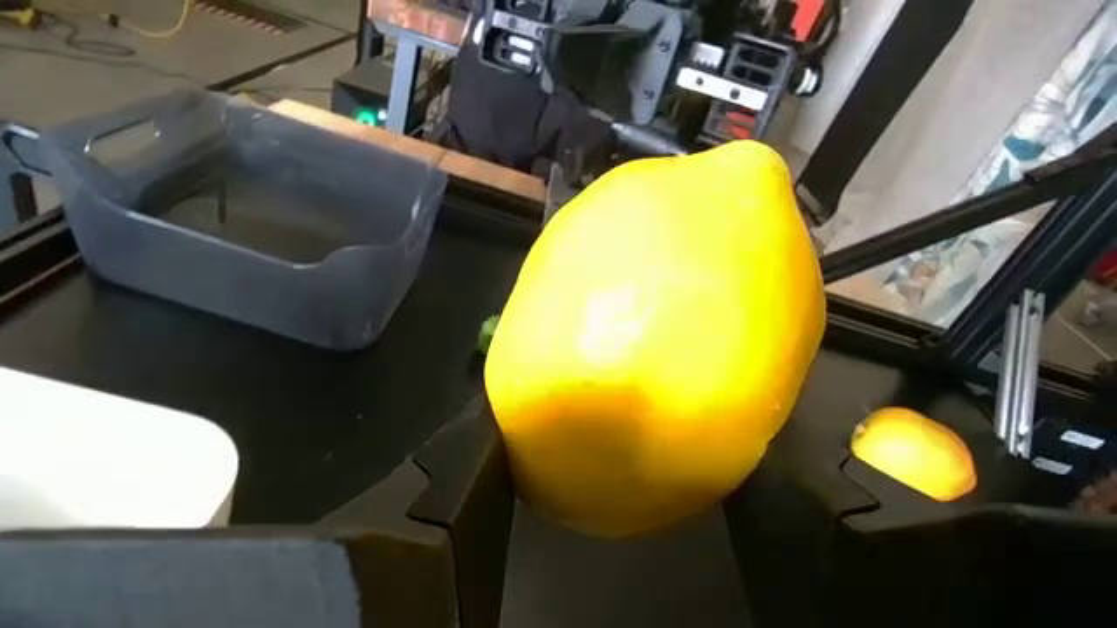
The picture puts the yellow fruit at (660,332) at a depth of 72 millimeters.
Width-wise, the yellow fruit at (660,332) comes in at 52 millimeters.
